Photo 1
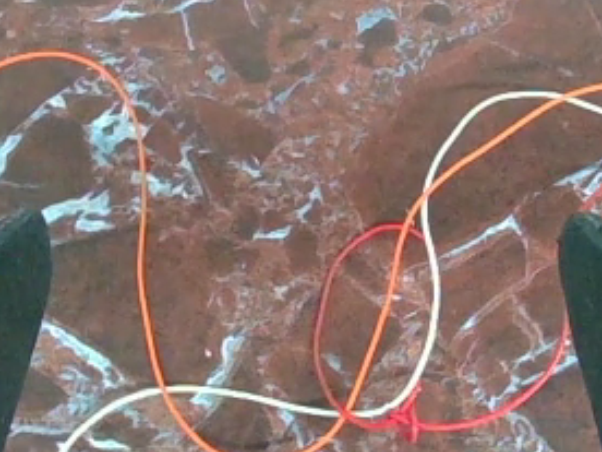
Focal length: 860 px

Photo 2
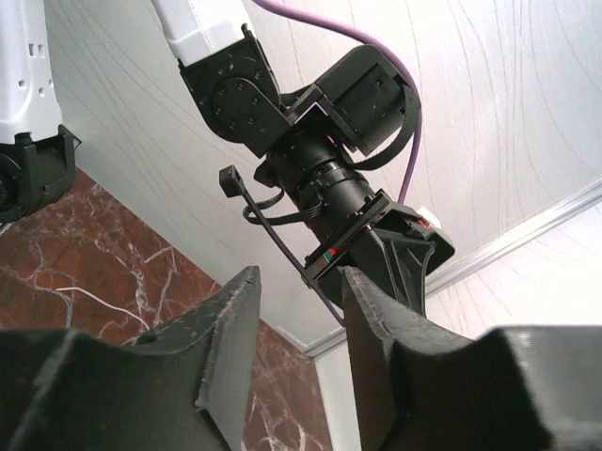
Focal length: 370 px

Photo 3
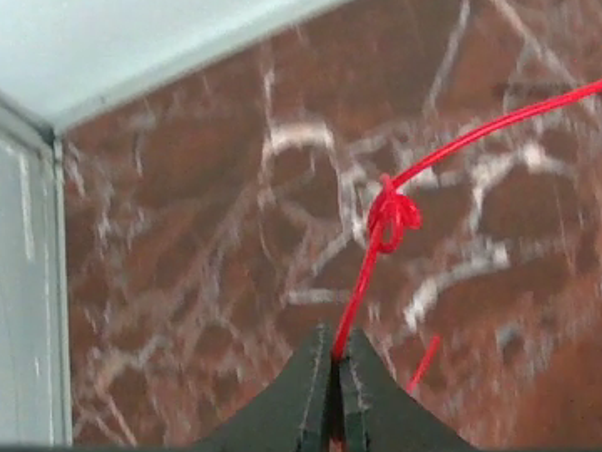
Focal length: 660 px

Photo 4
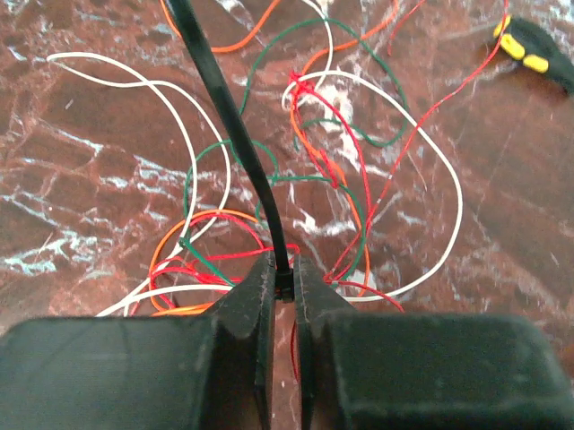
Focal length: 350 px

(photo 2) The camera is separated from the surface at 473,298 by eight hundred thirty-two millimetres.
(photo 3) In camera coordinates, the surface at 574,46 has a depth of four hundred seventy-five millimetres.
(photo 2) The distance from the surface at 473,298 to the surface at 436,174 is three hundred three millimetres.
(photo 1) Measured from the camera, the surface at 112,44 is three hundred fifty-nine millimetres away.
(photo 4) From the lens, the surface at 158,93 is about two hundred forty-six millimetres away.
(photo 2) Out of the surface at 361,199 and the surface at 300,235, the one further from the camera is the surface at 300,235.
